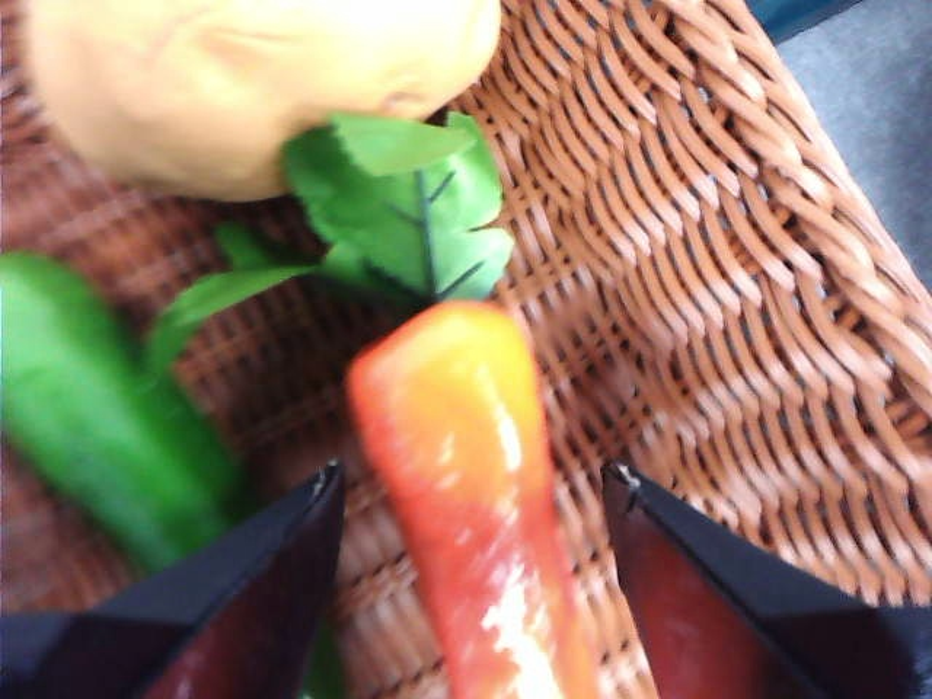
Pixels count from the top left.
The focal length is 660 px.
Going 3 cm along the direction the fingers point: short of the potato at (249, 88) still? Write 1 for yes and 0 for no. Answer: 0
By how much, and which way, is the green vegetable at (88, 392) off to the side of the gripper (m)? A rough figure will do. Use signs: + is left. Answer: +0.08
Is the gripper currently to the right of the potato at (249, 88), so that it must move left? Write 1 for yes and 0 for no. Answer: 1
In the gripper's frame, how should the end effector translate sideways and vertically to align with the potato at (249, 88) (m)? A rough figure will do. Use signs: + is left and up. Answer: (+0.04, +0.07)
